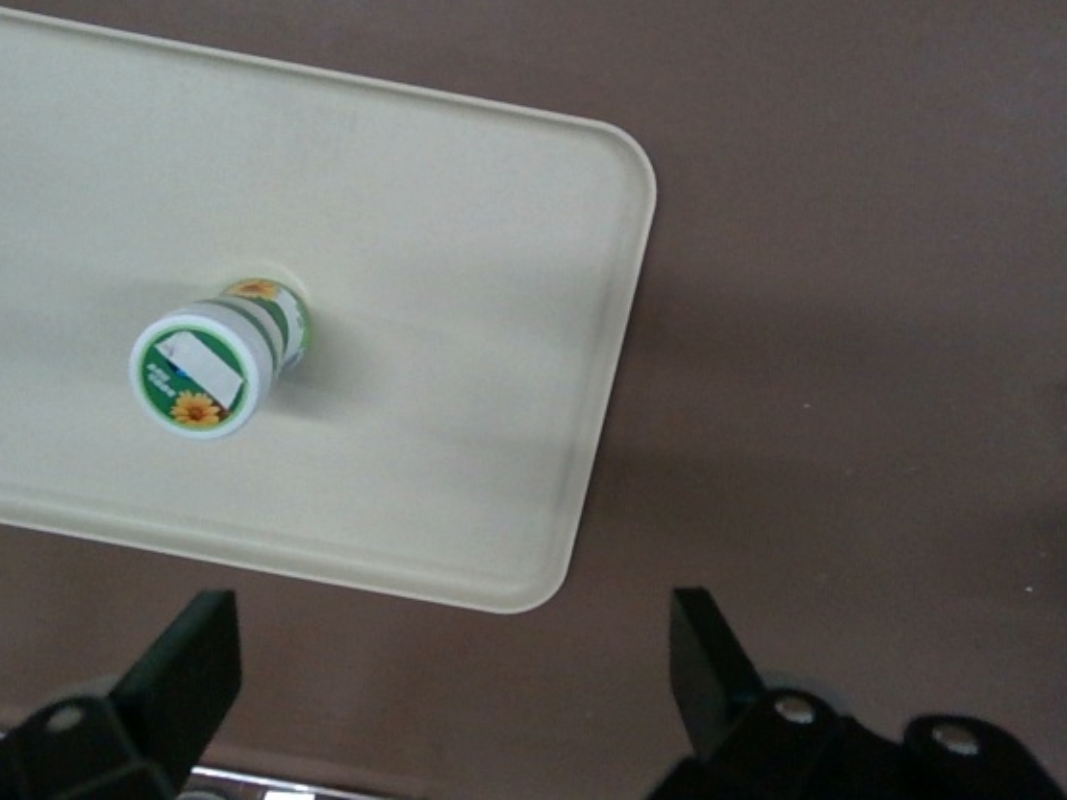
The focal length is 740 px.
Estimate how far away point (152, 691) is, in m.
0.11
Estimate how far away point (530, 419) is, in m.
0.39
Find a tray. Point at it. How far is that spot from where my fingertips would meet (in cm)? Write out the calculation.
Where the fingertips would meet: pixel (457, 594), depth ≈ 15.5 cm
Tray: pixel (83, 177), depth ≈ 36.3 cm
Ahead = object depth - fingertip depth = 36.3 - 15.5 = 20.8 cm
Right of the fingertips ≈ -19.8 cm
Down from the fingertips ≈ -13.4 cm
Total distance = √(ahead² + right² + down²) = √(20.8² + (-19.8)² + (-13.4)²) = 31.7 cm
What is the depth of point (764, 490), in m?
0.40
